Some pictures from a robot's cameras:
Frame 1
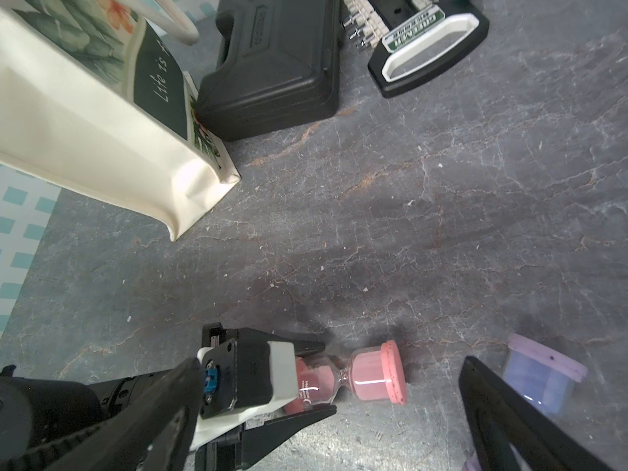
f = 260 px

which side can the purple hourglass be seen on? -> right
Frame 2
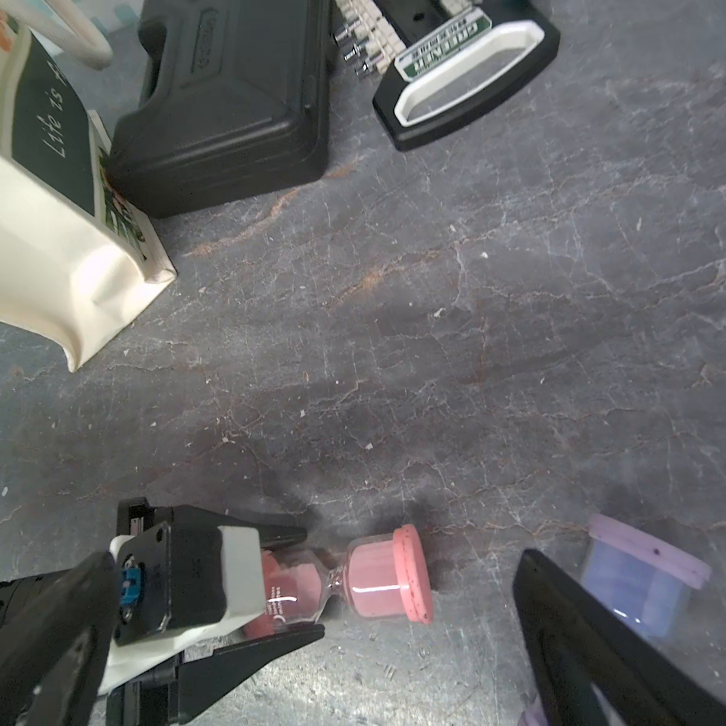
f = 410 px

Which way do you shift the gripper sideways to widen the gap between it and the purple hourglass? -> left
